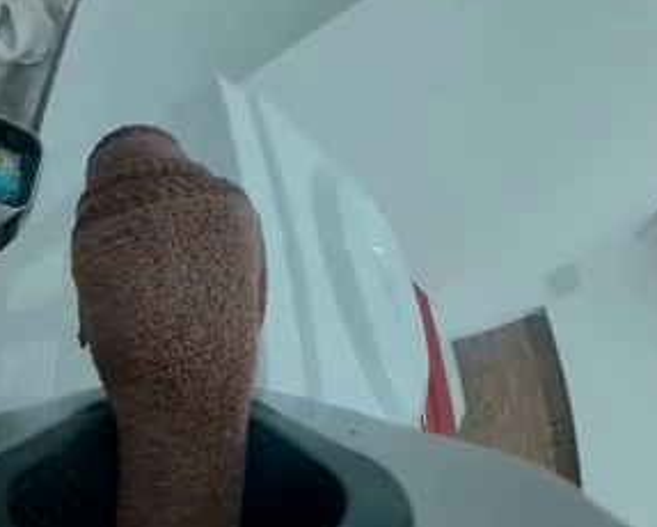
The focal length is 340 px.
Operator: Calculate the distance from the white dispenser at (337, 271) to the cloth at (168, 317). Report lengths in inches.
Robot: 5.2 inches
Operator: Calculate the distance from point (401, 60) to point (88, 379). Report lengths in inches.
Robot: 18.5 inches
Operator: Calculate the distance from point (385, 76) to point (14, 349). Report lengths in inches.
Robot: 20.5 inches
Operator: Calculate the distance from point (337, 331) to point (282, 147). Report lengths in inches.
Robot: 4.3 inches
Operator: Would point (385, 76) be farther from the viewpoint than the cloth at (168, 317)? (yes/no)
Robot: yes
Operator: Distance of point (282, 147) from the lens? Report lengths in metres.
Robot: 0.204 metres
